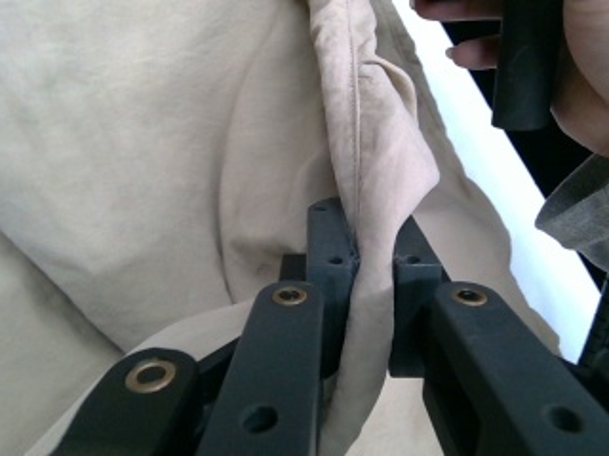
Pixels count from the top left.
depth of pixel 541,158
34.3 centimeters.
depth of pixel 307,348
6.1 centimeters.
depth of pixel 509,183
31.4 centimeters.
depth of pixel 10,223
13.4 centimeters.
